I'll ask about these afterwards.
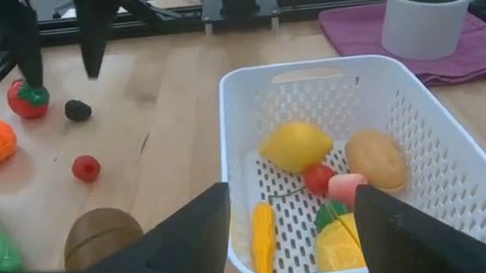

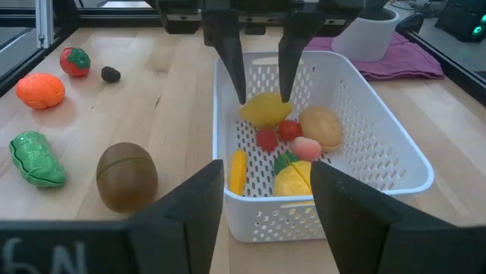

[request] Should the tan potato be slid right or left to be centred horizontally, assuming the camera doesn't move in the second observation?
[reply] left
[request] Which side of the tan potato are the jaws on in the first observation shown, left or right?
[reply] left
